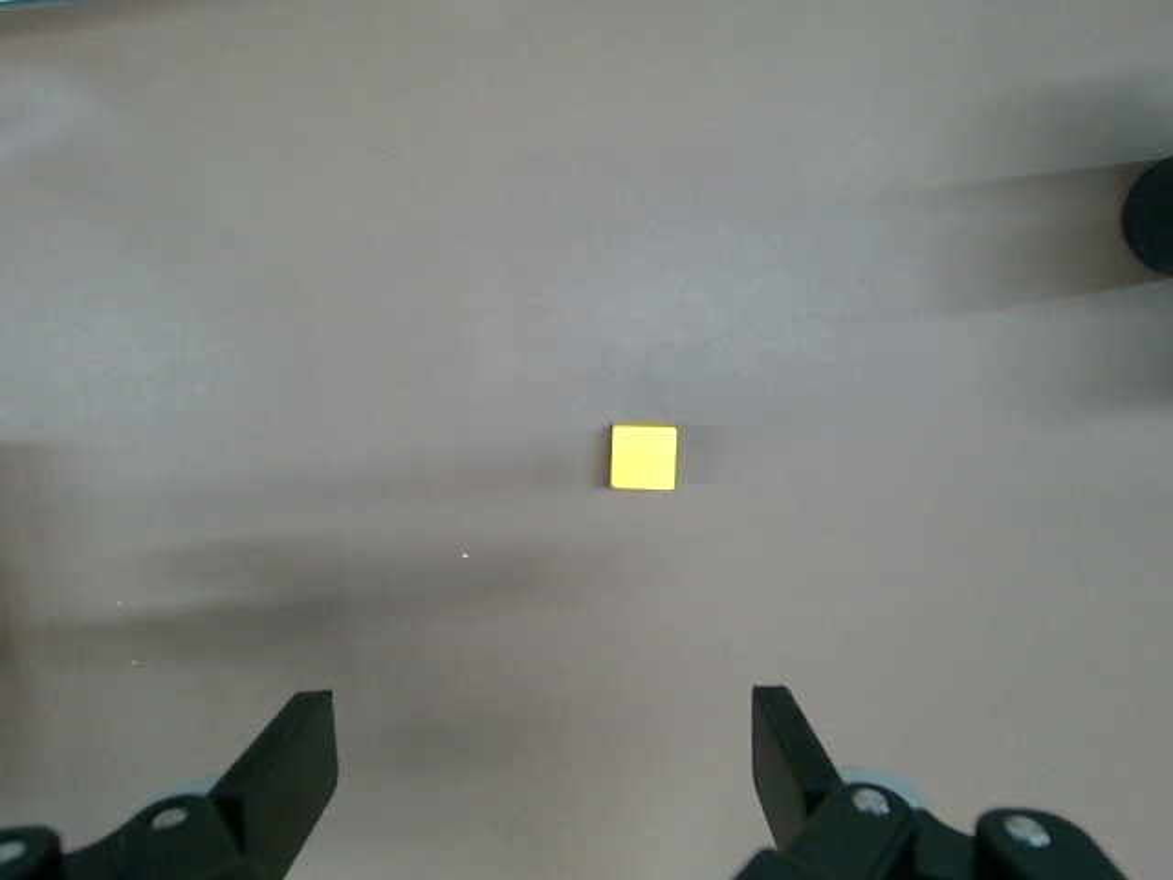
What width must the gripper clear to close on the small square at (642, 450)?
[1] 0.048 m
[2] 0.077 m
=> [1] 0.048 m
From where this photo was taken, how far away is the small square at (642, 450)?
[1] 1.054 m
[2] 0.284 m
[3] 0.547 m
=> [3] 0.547 m
